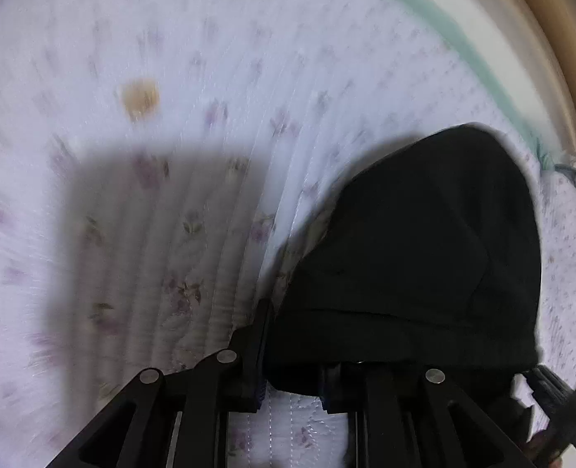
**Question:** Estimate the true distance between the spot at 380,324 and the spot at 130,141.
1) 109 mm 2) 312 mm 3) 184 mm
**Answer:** 1

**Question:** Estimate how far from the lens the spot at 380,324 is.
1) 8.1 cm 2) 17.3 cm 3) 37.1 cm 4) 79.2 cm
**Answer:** 1

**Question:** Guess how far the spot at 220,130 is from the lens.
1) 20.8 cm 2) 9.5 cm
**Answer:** 2

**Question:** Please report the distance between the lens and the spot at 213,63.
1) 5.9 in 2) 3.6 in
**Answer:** 2

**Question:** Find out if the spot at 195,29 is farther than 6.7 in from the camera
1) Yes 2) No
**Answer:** 2

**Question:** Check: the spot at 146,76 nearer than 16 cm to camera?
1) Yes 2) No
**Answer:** 1

